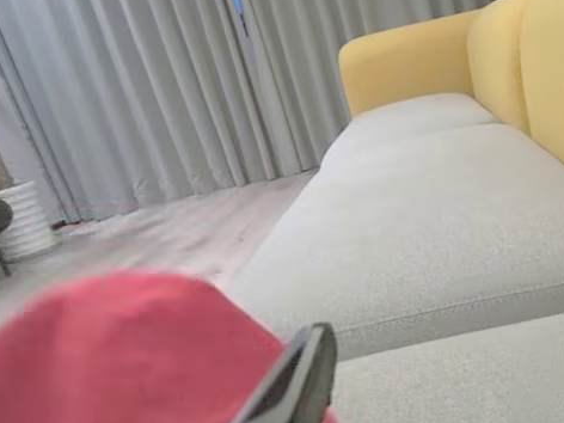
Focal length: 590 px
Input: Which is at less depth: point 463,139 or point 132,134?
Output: point 463,139
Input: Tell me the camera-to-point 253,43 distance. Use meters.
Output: 3.68
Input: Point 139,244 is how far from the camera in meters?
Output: 3.01
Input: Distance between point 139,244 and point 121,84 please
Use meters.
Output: 1.27
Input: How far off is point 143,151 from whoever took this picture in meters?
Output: 3.96
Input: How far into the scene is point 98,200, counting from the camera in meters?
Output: 4.07
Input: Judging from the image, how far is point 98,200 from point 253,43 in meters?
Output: 1.36
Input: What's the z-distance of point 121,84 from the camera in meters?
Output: 3.89
